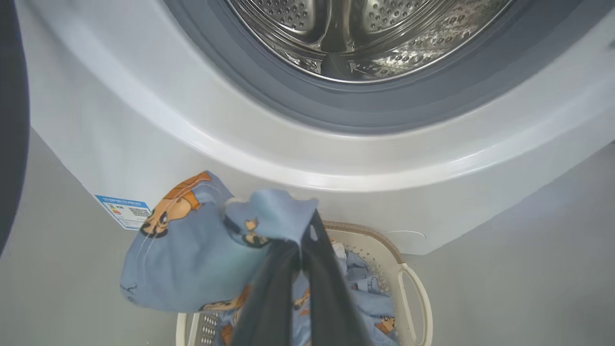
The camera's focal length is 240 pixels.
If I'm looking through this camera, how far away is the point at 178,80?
About 0.186 metres

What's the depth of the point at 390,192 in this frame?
About 0.297 metres

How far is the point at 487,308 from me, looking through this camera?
About 0.455 metres

